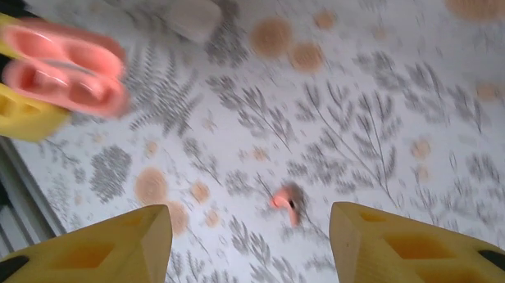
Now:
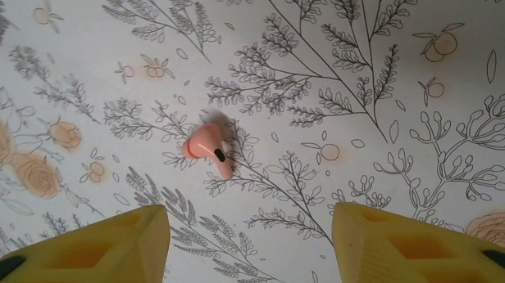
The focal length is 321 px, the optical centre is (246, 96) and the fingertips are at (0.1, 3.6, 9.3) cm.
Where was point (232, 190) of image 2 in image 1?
[296, 237]
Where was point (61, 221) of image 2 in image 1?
[178, 255]
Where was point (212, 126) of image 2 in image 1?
[288, 188]
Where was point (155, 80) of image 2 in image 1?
[258, 161]
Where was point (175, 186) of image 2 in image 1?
[259, 232]
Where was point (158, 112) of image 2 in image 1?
[257, 180]
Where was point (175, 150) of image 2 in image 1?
[263, 205]
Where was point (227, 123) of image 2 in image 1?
[297, 189]
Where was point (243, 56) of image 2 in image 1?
[309, 149]
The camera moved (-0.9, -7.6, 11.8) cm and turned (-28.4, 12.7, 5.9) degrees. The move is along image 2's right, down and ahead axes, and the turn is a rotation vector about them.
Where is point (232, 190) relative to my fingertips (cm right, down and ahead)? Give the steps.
Match in image 1: (296, 237)
Lens distortion: small
Corrected for the turn = (296, 237) rotated by (28.4, -12.7, -5.9) degrees = (227, 67)
Shift in y = 67 - 190 = -123 px
Pixels from centre = 67 - 96 = -29 px
Depth = (focal length * move down - pixels from centre * move ahead) / shift = (321 * (-7.6) - (-29) * 11.8) / (-123) = (-2439.6 - (-342.2)) / (-123) = -2097.4 / (-123) = 17.1 cm
Right of the camera = (x - centre x) * depth / focal length = (232 - 246) * 17.1 / 321 = -0.7 cm
Down from the camera = (y - centre y) * depth / focal length = (190 - 96) * 17.1 / 321 = 5.0 cm
From the fingertips = (right, down, depth) - fingertips = (-0.7, 5.0, 17.1) - (0.1, 3.6, 9.3) = (-0.8, 1.4, 7.8) cm
If I closed now, would that point be between the fingertips? no
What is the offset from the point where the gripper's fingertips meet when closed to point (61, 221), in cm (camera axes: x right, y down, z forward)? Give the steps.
Match in image 1: (178, 255)
Lens distortion: small
Corrected for the turn = (178, 255) rotated by (28.4, -12.7, -5.9) degrees = (119, 98)
Shift in y = 98 - 221 = -123 px
Pixels from centre = 98 - 96 = 2 px
Depth = (focal length * move down - pixels from centre * move ahead) / shift = (321 * (-7.6) - 2 * 11.8) / (-123) = (-2439.6 - 23.6) / (-123) = -2463.2 / (-123) = 20.0 cm
Right of the camera: about -11.7 cm
Down from the camera: about 7.9 cm
From the fingertips = (right, down, depth) - fingertips = (-11.7, 7.9, 20.0) - (0.1, 3.6, 9.3) = (-11.8, 4.3, 10.7) cm
If I closed now, would that point be between the fingertips? no
